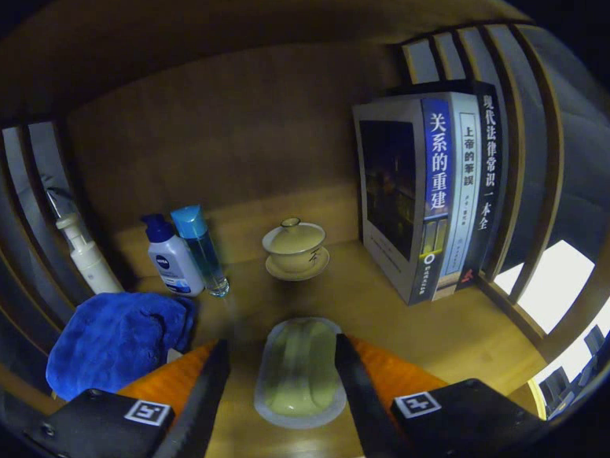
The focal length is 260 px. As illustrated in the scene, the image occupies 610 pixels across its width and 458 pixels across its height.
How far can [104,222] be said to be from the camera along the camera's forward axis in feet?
1.134

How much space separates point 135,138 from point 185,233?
19.7cm

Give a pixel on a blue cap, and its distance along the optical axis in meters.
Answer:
[190, 223], 0.283 meters

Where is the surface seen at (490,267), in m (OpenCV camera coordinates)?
(0.234, 0.049, 0.256)

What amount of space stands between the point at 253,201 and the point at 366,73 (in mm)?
301

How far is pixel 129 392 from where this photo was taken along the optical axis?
66mm

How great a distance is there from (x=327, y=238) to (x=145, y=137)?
1.155 feet

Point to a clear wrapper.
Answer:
[299, 373]

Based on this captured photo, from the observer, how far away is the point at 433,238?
0.238m

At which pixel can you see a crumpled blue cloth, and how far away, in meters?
(115, 341), 0.176 meters

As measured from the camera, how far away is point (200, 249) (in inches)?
11.90

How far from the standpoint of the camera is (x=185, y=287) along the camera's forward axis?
33.0 centimetres

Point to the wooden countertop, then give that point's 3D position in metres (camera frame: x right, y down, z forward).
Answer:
[445, 334], at (0.158, 0.127, 0.230)

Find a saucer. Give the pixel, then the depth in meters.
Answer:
(296, 277), 0.348 meters

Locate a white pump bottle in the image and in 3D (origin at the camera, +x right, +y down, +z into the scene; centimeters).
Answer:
(87, 255), at (-29.5, 3.7, 25.8)

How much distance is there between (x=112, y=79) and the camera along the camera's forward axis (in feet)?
0.715

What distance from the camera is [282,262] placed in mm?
343

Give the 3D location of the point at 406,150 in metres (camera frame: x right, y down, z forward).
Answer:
(0.101, -0.088, 0.229)

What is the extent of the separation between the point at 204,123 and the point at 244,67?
11.5 centimetres

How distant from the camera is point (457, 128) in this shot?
18.6cm

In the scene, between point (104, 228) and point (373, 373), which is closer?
point (373, 373)

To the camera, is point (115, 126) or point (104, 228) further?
point (104, 228)

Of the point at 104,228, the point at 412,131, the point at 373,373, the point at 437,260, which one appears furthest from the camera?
the point at 104,228
